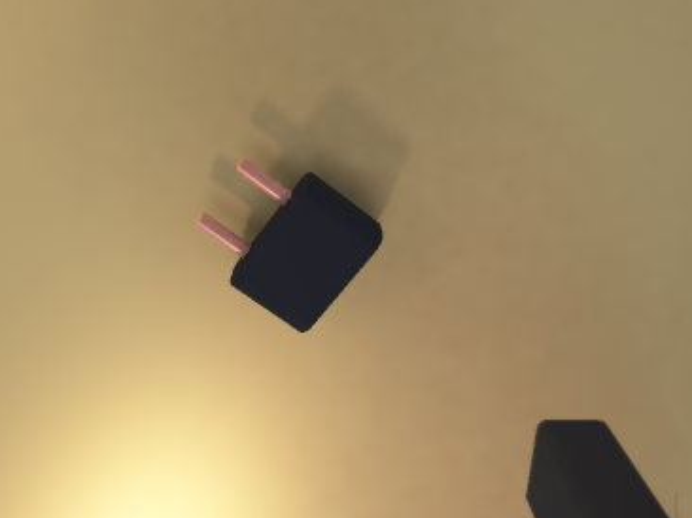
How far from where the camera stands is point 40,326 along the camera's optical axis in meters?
0.202

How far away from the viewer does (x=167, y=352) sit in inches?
8.13

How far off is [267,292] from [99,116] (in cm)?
6.6

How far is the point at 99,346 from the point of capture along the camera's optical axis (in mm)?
205

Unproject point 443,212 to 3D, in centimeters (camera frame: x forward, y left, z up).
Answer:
(19.5, -2.8, 1.3)

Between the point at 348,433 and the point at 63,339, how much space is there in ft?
0.310

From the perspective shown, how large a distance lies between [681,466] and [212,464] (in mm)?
157

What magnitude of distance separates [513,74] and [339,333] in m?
0.090

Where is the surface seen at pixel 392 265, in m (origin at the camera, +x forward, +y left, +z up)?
(0.200, -0.014, -0.002)

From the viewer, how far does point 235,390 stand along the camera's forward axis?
0.212 metres

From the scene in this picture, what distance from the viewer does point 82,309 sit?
7.88 inches

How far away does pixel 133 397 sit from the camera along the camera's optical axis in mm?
212

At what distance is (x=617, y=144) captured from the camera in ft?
0.624

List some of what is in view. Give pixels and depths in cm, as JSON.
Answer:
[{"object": "plug", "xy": [299, 248], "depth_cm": 17.8}]

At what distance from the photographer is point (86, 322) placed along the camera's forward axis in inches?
7.94
